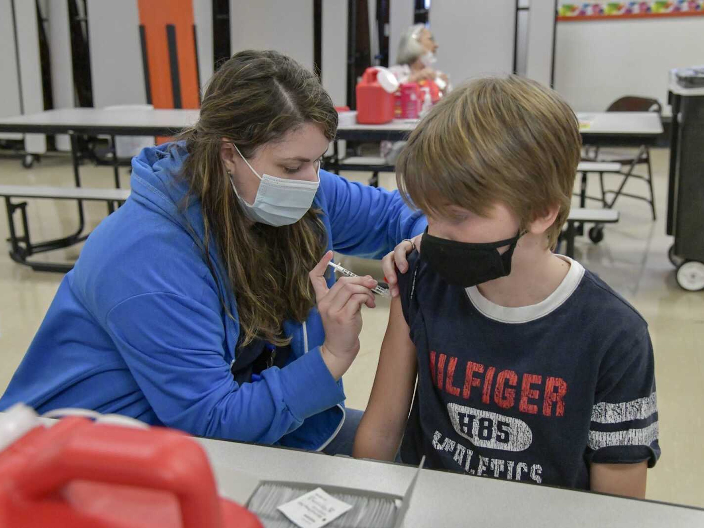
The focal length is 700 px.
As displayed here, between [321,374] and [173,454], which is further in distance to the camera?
[321,374]

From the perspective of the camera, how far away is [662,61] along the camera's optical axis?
6808 millimetres

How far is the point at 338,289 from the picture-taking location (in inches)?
46.7

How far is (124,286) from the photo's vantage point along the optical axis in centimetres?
110

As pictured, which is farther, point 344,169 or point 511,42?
point 511,42

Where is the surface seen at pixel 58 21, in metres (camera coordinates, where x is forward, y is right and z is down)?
(6.89, -2.89, -2.39)

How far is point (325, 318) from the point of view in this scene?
120 cm

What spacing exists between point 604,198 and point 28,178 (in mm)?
4885

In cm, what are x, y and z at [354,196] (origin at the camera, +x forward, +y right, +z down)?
(167, 1, -16)

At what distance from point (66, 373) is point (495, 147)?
0.79 m

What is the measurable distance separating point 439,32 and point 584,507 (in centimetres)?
658

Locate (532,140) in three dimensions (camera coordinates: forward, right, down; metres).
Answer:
(0.91, 0.24, -0.16)

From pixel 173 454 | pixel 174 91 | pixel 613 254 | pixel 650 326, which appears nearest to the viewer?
pixel 173 454

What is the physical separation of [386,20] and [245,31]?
4.76 ft

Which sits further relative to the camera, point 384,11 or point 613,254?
point 384,11

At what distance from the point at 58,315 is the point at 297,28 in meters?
5.87

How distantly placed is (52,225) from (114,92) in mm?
2596

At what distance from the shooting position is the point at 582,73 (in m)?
7.08

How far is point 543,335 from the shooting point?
1.01 meters

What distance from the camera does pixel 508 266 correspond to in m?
0.99

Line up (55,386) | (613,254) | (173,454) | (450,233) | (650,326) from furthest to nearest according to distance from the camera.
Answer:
(613,254), (650,326), (55,386), (450,233), (173,454)

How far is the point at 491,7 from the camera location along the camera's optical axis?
658 cm

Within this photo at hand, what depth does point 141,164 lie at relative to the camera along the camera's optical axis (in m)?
1.25
